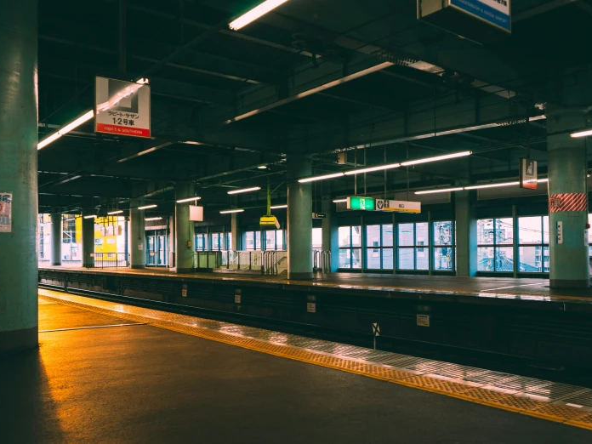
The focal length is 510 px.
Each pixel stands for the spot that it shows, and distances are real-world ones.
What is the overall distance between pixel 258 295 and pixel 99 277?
46.8ft

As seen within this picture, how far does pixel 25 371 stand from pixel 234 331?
127 inches

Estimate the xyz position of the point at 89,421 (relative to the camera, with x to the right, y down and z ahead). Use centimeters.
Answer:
(-153, 148, 383)

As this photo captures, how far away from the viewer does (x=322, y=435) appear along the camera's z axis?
3.56 meters

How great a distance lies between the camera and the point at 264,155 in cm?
1965

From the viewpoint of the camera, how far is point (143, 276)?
22142 mm

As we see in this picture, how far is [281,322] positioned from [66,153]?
1209 cm

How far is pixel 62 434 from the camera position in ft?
11.7

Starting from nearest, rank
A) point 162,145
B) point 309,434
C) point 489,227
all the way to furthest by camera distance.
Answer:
point 309,434, point 162,145, point 489,227

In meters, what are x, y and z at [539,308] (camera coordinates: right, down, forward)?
(4.32, 1.53, 8.97)

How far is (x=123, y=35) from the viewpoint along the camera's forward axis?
27.0 ft

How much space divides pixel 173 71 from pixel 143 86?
14.4 feet

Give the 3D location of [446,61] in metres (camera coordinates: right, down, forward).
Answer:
(2.95, -3.15, 9.99)

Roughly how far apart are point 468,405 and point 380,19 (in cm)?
682

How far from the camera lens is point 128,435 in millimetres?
3562

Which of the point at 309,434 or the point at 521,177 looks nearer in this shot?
the point at 309,434

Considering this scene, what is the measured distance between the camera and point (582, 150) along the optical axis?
41.6 ft

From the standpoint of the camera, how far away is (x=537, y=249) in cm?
2149

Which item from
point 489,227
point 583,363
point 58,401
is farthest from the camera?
point 489,227

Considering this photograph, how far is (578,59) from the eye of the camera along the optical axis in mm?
11493

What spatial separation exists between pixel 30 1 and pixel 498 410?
6904 mm

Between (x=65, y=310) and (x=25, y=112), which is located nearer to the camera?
(x=25, y=112)

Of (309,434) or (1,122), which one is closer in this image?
(309,434)
